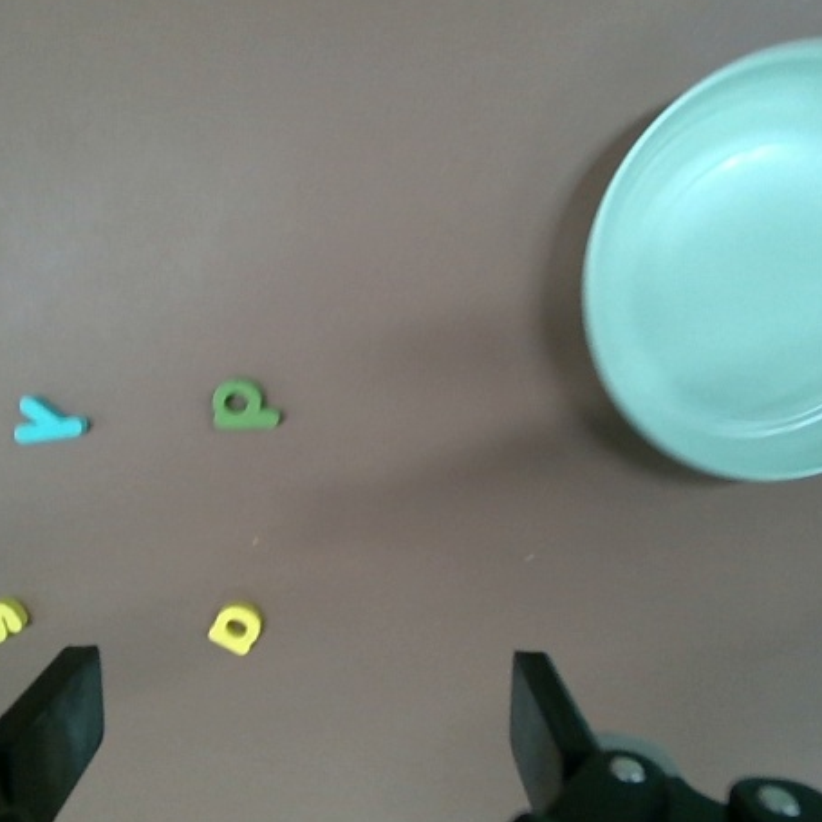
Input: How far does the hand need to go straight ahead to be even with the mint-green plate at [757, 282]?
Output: ~190 millimeters
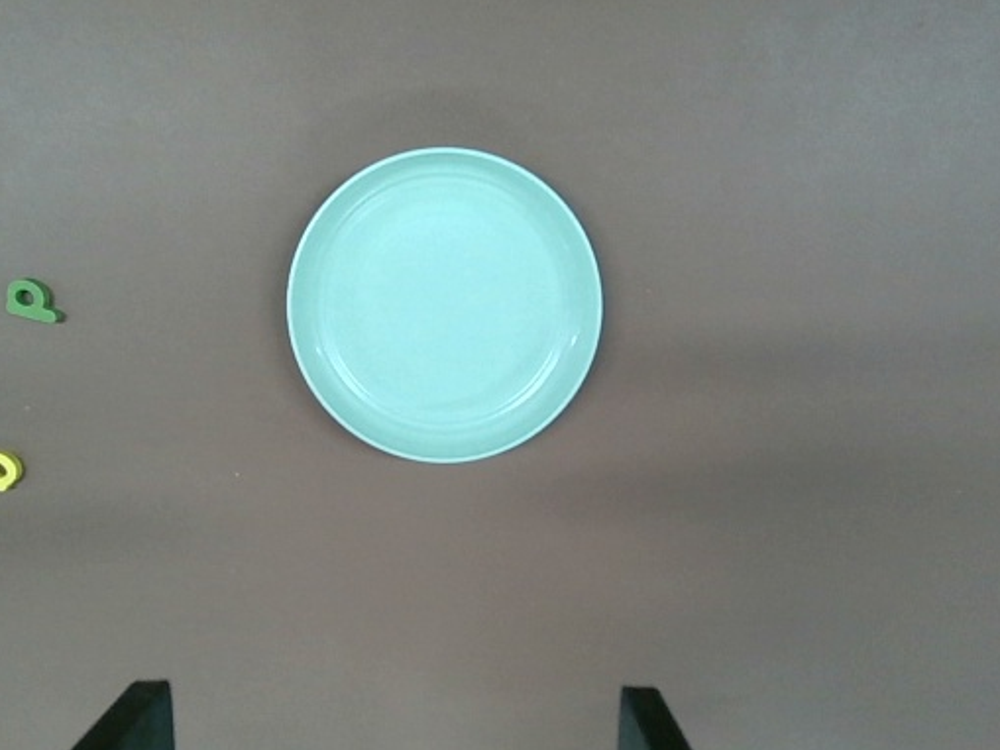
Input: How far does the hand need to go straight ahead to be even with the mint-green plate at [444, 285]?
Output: ~345 millimeters
